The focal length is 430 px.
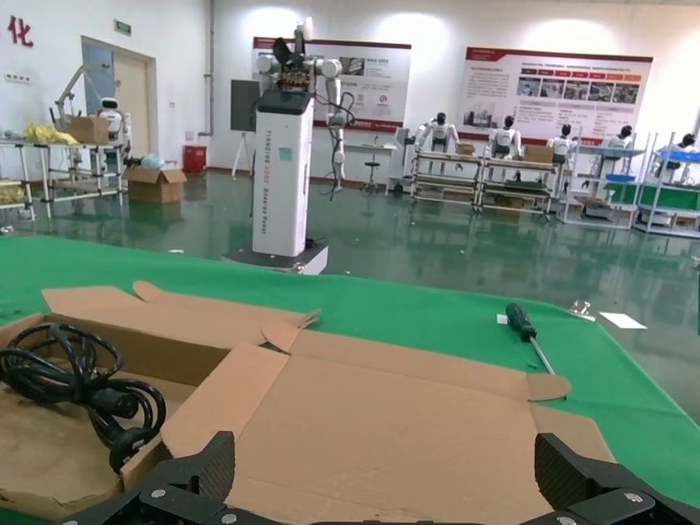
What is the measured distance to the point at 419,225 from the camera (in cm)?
496.2

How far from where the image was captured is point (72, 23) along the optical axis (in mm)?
4977

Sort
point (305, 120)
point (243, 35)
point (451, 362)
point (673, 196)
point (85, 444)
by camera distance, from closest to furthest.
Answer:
point (85, 444) → point (451, 362) → point (305, 120) → point (673, 196) → point (243, 35)

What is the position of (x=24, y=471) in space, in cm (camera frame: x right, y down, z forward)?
(-25.2, 15.9, 32.6)

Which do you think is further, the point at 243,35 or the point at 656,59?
the point at 243,35

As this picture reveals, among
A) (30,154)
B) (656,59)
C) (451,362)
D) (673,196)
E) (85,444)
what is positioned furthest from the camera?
(656,59)

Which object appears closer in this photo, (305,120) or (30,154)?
(305,120)

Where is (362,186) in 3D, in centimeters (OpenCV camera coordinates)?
(16.5, -127.1, 694.4)

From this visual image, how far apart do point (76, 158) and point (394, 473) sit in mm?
5740

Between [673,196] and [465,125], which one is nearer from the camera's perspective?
[673,196]

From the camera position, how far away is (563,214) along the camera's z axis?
5775 millimetres

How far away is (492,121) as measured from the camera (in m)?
6.353

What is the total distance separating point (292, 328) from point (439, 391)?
0.173 meters

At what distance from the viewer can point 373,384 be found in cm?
39.4

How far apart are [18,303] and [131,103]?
6.278 m

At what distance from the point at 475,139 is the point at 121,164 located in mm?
4878

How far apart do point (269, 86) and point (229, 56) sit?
497.0 centimetres

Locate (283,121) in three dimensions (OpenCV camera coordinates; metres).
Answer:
(-0.385, -0.805, 2.404)

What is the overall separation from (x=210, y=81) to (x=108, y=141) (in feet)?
8.897

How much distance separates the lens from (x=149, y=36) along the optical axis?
5.906 metres

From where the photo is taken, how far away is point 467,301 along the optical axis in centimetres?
76.0

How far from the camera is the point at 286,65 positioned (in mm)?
2504

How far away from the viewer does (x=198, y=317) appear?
1.867 feet
